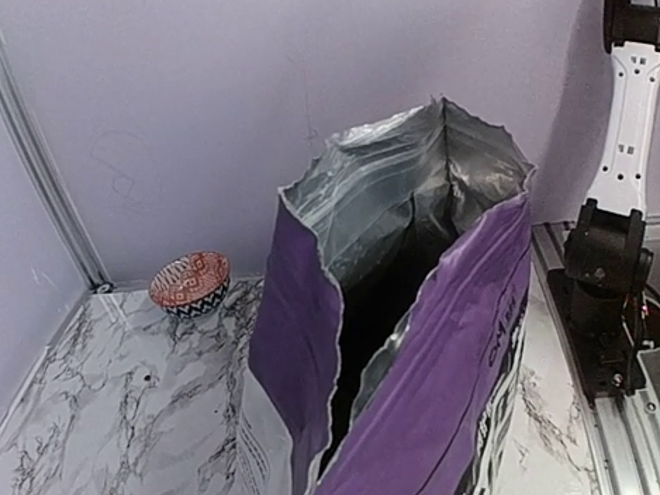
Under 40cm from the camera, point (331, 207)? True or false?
true

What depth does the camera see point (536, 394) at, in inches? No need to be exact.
17in

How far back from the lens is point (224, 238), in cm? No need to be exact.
74cm

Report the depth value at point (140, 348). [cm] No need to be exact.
60cm

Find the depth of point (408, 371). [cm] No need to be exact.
11cm

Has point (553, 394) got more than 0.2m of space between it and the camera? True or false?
true

